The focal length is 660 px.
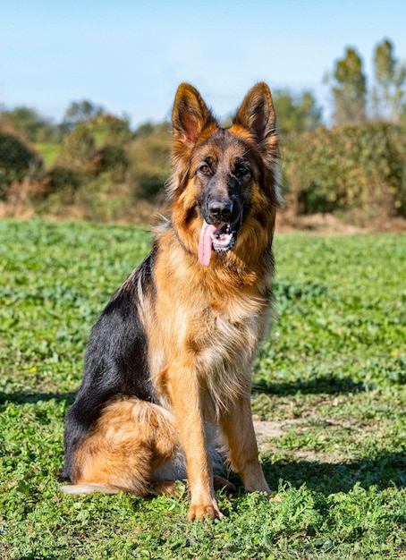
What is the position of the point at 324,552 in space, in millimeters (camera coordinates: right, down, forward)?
(632, 1420, 3449)

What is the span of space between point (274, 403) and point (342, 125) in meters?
16.6

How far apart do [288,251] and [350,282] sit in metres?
3.42

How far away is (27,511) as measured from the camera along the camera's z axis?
13.0 ft

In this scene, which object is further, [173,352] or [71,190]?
[71,190]

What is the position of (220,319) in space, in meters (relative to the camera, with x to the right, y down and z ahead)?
(0.11, 0.24, 4.06)

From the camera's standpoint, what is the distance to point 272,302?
14.4 feet

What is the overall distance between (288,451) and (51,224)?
41.4 ft

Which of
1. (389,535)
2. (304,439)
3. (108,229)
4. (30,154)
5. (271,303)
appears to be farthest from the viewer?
(30,154)

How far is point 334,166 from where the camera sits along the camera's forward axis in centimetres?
2077

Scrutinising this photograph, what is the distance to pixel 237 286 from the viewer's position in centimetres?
415

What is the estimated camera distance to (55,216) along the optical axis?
1972 cm

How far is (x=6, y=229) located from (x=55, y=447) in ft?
37.5

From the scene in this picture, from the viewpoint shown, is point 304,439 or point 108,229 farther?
point 108,229

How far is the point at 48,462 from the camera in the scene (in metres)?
4.68

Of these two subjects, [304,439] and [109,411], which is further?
[304,439]

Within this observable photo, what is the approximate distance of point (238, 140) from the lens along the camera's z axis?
4258 mm

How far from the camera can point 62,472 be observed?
4.45 meters

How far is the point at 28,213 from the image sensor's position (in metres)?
19.4

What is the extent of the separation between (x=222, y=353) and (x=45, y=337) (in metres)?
4.09

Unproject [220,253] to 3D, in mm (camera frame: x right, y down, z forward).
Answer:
(110, -166, 4160)

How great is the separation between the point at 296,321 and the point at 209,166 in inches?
199

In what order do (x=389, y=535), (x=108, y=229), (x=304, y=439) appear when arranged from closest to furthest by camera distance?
1. (x=389, y=535)
2. (x=304, y=439)
3. (x=108, y=229)
